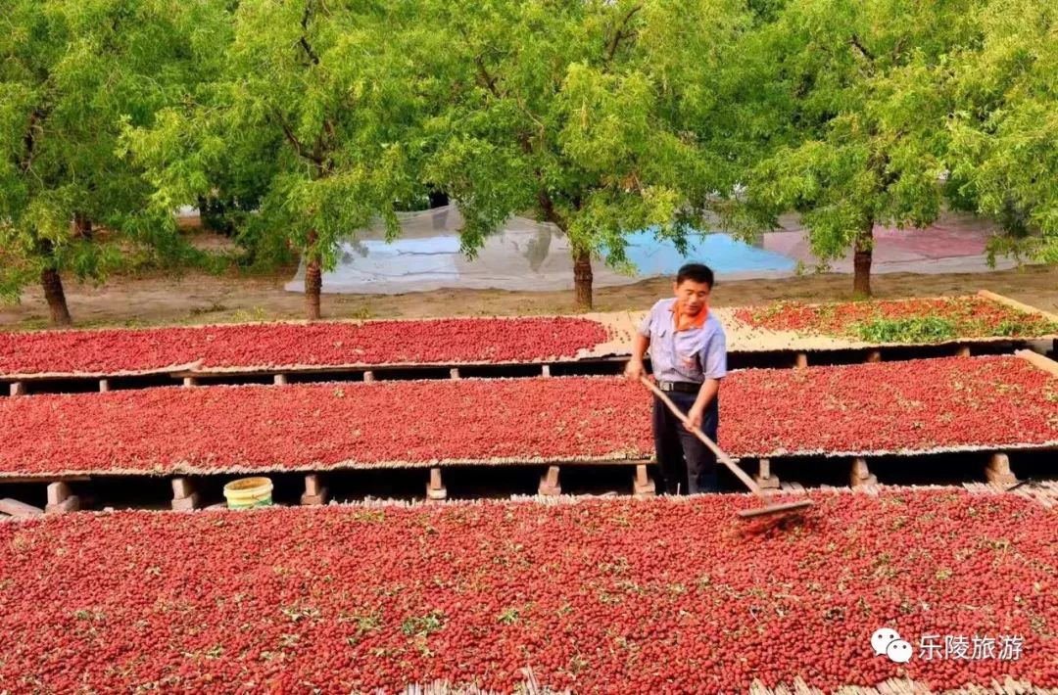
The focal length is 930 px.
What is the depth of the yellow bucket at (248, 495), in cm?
652.0
